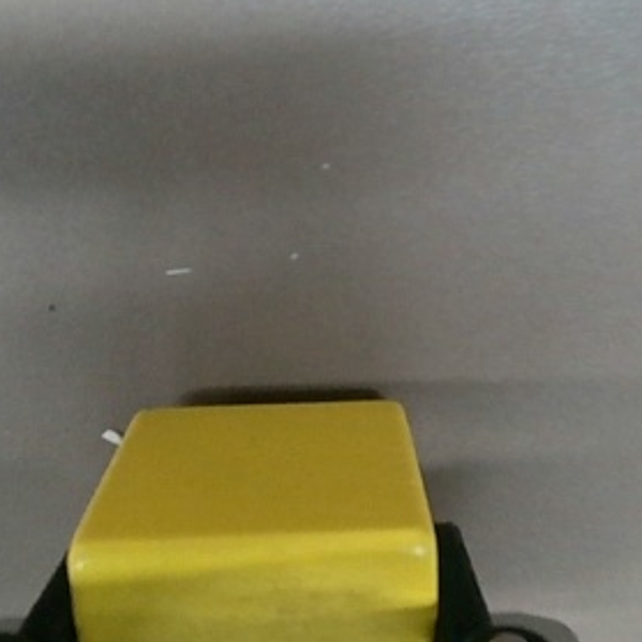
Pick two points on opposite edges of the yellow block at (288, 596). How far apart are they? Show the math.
Actual size ≈ 5.0 cm
Opposite edges: (75, 596), (435, 596)
Apparent size = 435 - 75 = 360 px
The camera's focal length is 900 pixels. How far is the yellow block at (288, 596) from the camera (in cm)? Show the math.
Distance from the camera = focal length * actual size / apparent size = 900 * 5.0 / 360 = 12.5 cm
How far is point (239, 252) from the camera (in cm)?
16.8
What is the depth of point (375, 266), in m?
0.17
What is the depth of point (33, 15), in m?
0.16
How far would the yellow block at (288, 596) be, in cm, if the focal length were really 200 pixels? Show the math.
Distance from the camera = focal length * actual size / apparent size = 200 * 5.0 / 360 = 2.8 cm
